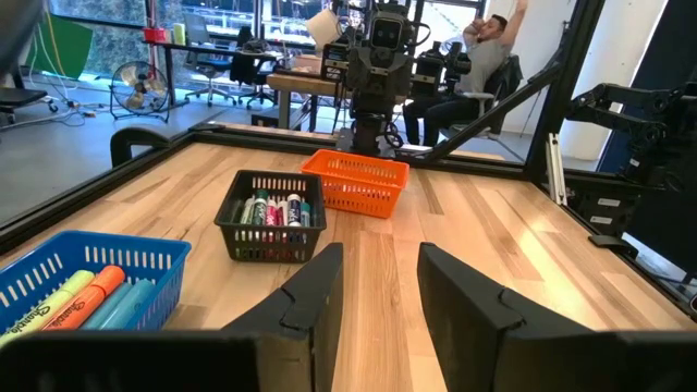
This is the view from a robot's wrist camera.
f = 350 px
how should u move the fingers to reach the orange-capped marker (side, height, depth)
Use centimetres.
Estimate: 20.7 cm to the left, 10.5 cm down and 10.7 cm forward.
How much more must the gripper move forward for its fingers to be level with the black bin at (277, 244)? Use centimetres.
23.8 cm or so.
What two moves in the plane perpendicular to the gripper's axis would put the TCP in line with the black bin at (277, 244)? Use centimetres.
The in-plane displacement from the gripper axis to the black bin at (277, 244) amounts to 8.9 cm to the left and 11.7 cm down.
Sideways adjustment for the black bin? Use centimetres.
For the black bin: 8.9 cm to the left.
